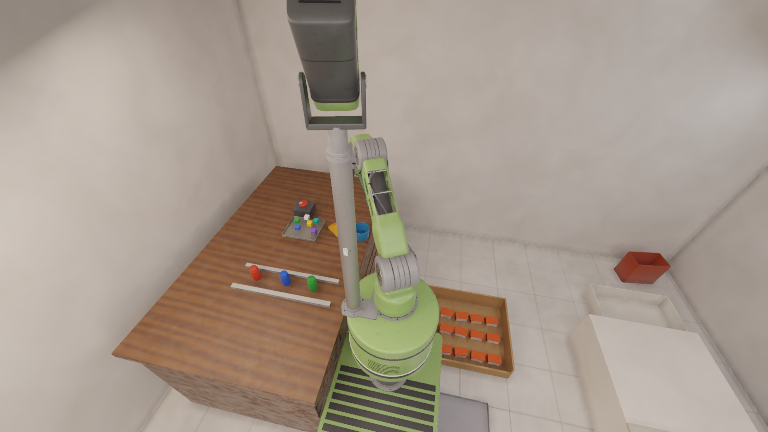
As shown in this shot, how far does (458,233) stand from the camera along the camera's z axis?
9.599 ft

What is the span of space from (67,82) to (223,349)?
1.237m

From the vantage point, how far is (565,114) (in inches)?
79.22

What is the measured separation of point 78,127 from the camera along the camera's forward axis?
1200 mm

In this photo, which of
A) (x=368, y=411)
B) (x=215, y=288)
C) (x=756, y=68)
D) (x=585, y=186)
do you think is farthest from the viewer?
(x=585, y=186)

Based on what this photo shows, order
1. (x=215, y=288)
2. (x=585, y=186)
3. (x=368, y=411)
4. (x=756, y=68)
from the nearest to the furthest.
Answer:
(x=368, y=411), (x=215, y=288), (x=756, y=68), (x=585, y=186)

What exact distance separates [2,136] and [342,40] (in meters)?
1.350

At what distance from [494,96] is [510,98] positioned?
4.23 inches

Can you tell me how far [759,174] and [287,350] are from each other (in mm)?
3203

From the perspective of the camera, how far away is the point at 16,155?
1.034 metres

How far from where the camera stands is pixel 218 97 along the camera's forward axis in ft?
6.325

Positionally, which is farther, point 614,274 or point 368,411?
point 614,274

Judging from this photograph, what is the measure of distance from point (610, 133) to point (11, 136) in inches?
119.75

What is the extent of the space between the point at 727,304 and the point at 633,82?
173.4 centimetres

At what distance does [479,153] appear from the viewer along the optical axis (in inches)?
91.49

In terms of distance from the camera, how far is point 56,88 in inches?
43.86

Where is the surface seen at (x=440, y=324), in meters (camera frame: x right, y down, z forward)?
(0.417, 0.800, 2.170)

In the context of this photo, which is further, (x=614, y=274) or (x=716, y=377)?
(x=614, y=274)

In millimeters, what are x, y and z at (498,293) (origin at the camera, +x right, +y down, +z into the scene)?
(944, 639, 2428)

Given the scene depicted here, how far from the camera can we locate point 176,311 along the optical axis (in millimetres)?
1439

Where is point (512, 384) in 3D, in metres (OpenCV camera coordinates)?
(0.837, 1.098, 1.917)

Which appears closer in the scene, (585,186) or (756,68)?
(756,68)

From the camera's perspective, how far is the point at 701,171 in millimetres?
2080
